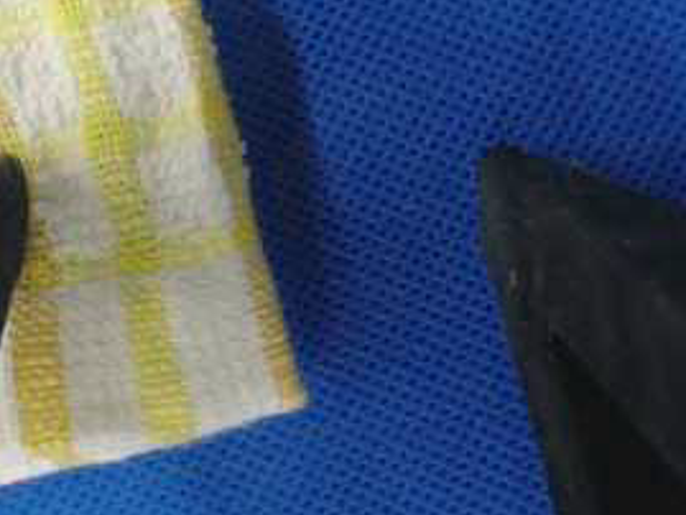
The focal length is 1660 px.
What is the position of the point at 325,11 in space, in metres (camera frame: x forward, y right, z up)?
(0.165, -0.002, 0.025)

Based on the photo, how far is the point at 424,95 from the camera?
165mm

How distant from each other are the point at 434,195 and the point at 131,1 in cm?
3.6

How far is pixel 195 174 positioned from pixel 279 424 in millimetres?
28

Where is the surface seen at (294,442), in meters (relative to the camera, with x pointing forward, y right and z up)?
(0.169, -0.005, -0.019)

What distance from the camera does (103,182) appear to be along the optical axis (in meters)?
0.158

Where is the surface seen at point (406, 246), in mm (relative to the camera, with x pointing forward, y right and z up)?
(166, 6, 1)

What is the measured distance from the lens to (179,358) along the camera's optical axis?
0.527 ft

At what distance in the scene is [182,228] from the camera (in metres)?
0.159

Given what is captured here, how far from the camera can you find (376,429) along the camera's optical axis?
16.8 cm

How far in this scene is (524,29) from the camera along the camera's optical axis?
0.535 feet

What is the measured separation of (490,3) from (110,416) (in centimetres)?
5.5

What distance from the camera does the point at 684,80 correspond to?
0.532 ft

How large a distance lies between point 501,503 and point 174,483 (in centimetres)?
3.3

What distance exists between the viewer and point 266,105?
166 millimetres

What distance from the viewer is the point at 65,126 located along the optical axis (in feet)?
0.515
